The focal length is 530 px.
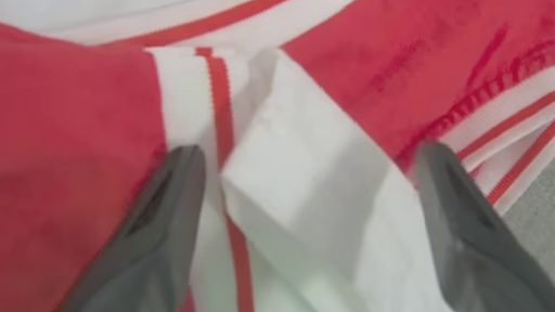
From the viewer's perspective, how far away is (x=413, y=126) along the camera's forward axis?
14.9 centimetres

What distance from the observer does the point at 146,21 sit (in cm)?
12.3

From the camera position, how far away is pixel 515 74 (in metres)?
0.155

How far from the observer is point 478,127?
0.156m

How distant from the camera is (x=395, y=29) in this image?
14.0 centimetres

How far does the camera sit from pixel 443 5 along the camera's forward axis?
0.469 ft

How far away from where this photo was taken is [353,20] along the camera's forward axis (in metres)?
0.136

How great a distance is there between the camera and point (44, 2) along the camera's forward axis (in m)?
0.119
